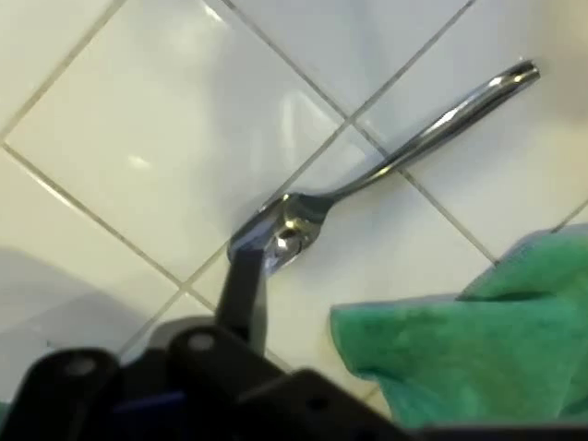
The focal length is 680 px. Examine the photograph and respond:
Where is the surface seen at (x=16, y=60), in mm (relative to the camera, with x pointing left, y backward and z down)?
(117, -289, -68)

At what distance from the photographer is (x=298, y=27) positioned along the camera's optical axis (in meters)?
0.288

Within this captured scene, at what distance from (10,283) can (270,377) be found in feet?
0.861

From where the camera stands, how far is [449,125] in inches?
12.07

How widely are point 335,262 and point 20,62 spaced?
0.168m

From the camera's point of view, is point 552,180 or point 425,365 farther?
point 425,365

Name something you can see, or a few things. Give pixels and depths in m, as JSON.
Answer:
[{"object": "green cloth", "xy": [496, 359], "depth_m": 0.344}]

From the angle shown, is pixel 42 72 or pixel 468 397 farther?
pixel 468 397

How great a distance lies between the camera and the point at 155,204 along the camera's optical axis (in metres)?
0.317

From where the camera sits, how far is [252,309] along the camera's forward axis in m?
0.130

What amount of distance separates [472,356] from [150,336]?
162mm

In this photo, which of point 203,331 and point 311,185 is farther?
point 311,185

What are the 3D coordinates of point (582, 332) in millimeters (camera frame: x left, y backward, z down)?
(-147, -340, 57)

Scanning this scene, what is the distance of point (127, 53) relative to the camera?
0.951 feet

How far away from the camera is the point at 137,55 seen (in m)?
0.290

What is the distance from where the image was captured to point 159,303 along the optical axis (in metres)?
0.338

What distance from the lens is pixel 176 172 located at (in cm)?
31.2

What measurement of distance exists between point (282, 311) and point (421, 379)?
3.22 inches
